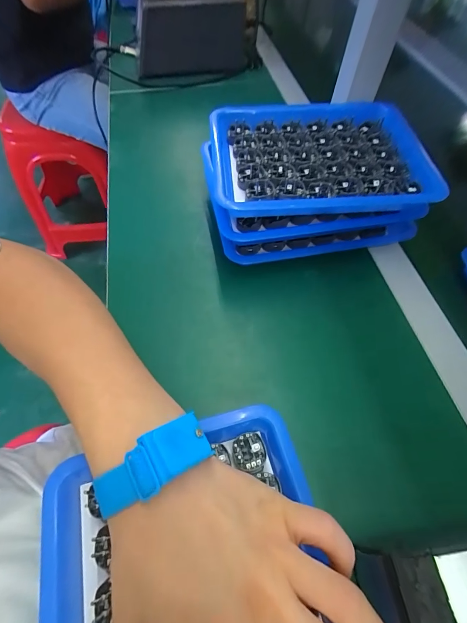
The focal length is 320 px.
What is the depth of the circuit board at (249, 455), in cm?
24.4
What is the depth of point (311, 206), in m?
0.32
